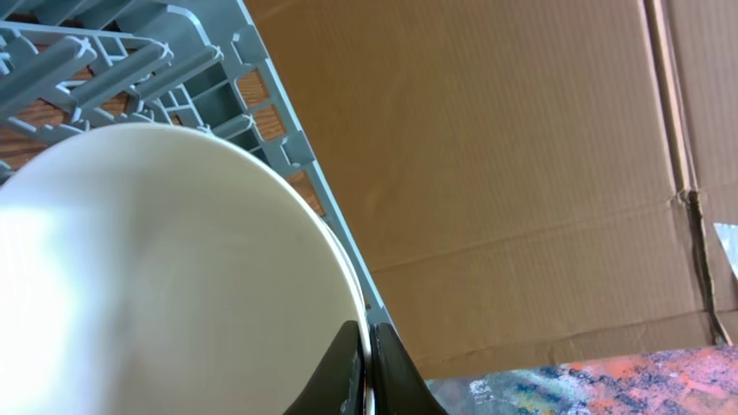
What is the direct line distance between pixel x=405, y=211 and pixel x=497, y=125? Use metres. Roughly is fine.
0.16 m
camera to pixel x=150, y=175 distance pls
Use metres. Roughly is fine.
0.12 m
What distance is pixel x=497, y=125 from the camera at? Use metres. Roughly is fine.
0.46 m
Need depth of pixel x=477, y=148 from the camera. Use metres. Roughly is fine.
0.47 m
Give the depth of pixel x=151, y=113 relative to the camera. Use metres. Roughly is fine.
0.29 m
